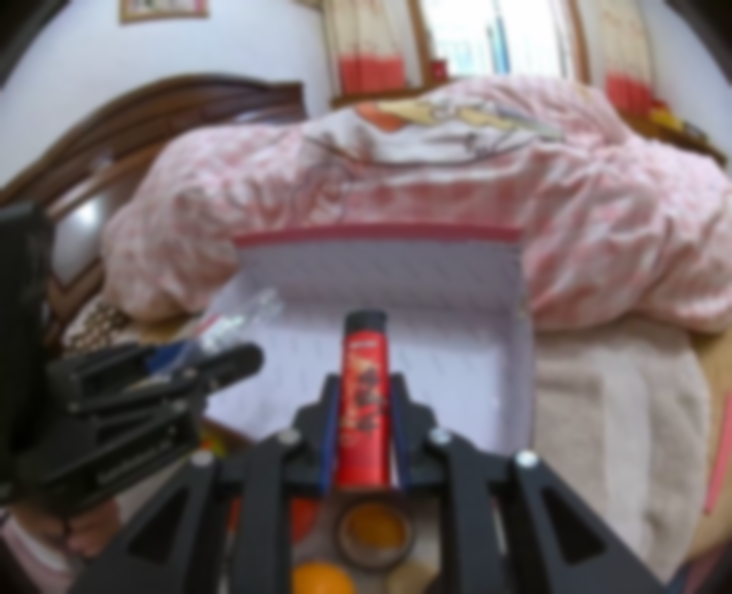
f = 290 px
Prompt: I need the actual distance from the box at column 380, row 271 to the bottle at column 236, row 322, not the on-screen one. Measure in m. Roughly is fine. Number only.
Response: 0.14

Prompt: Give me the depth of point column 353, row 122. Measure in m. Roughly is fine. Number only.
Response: 0.27

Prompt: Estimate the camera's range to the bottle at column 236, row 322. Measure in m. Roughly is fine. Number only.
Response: 0.15

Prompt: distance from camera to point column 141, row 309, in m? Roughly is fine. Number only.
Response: 0.35

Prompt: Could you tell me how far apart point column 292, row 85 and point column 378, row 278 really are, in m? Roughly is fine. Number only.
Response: 1.96

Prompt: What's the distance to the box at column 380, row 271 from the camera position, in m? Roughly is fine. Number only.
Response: 0.25

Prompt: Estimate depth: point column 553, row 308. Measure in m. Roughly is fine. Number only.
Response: 0.21

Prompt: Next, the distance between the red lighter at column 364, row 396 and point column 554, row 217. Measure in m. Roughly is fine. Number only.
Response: 0.22

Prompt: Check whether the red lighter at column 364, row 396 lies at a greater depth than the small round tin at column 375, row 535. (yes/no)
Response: No.

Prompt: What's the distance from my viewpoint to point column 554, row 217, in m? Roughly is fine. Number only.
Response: 0.20

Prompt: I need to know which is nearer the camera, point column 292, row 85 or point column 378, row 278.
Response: point column 378, row 278

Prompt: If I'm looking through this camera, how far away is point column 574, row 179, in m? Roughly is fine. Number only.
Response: 0.18

